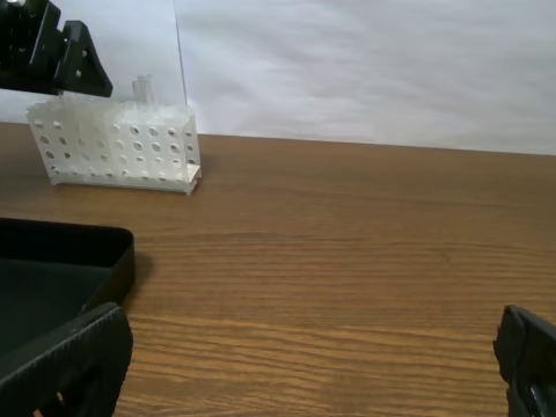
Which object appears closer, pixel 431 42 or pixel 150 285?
pixel 150 285

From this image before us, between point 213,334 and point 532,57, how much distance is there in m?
0.563

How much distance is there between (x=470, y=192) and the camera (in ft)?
1.591

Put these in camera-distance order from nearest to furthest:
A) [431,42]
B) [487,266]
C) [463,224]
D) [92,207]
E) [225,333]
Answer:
1. [225,333]
2. [487,266]
3. [463,224]
4. [92,207]
5. [431,42]

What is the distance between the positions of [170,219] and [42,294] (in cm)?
14.0

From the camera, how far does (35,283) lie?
0.345m

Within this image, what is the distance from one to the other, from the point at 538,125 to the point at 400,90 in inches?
9.07

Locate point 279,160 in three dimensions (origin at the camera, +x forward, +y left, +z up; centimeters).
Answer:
(55.8, -0.4, 7.0)

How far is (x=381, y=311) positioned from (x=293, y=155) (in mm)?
312

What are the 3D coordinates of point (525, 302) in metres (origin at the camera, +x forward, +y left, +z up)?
(0.321, -0.223, -0.085)

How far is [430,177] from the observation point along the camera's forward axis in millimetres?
518

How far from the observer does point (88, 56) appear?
0.393m

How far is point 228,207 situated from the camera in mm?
453

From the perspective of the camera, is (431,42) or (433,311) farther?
(431,42)

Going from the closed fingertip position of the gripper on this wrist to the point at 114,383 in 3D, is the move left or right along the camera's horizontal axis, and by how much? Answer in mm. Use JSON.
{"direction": "left", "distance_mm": 49}

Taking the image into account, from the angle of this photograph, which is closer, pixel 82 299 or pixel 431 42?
pixel 82 299

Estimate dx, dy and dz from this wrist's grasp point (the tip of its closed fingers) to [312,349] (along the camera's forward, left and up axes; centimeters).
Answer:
(18.7, -1.7, -7.6)

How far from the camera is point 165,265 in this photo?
36.7cm

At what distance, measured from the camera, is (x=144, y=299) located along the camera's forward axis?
331 millimetres

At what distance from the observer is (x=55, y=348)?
80 millimetres

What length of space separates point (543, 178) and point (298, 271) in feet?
1.368

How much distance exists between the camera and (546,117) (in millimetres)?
555

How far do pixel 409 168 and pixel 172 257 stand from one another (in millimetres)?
354

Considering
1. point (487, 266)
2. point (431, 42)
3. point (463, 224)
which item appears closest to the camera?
point (487, 266)

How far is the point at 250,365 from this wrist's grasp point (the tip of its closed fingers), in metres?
0.197

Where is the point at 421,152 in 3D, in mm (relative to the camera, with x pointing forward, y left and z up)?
(588, -229, 90)

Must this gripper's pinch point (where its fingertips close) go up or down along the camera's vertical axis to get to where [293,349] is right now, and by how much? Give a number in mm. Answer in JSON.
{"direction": "down", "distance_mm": 75}
